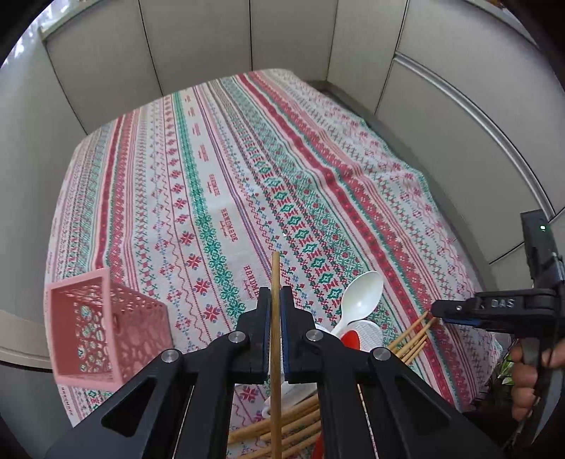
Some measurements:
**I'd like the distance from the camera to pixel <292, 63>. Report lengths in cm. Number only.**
77.8

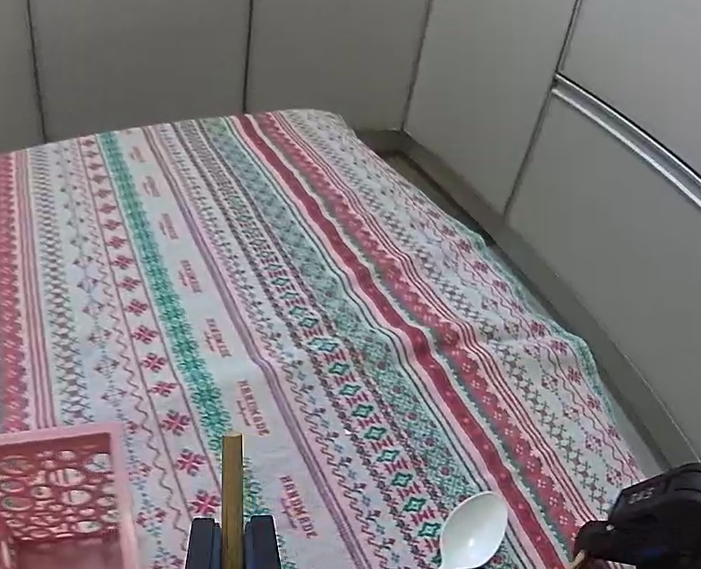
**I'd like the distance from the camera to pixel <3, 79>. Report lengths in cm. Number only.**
80.0

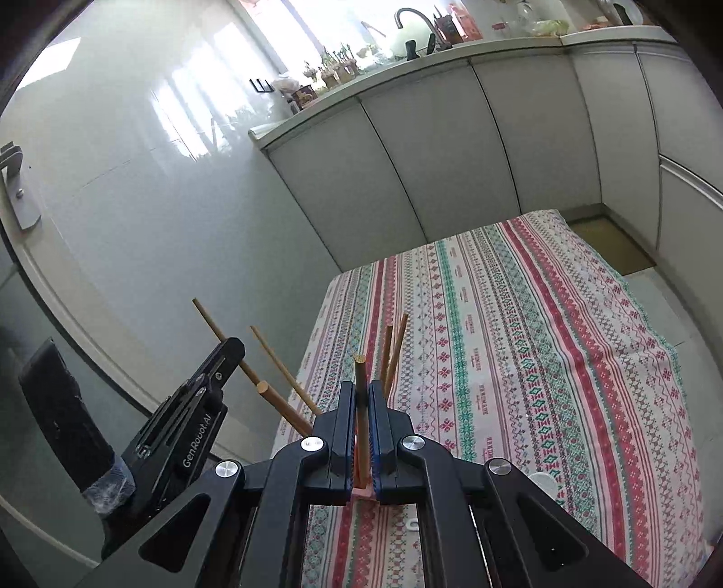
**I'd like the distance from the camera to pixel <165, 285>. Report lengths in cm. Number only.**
47.1

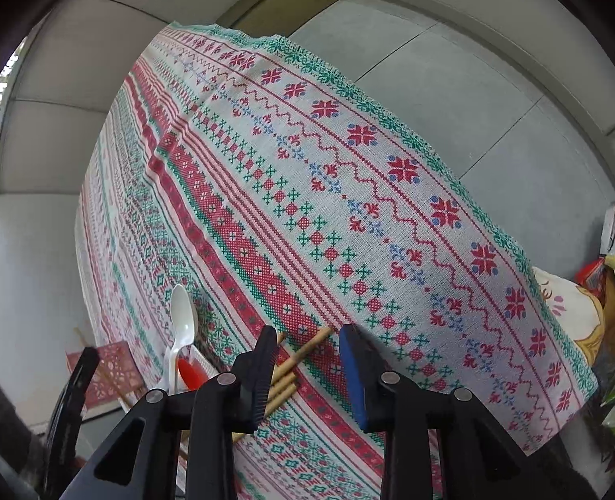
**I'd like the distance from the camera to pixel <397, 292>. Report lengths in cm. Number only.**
11.4

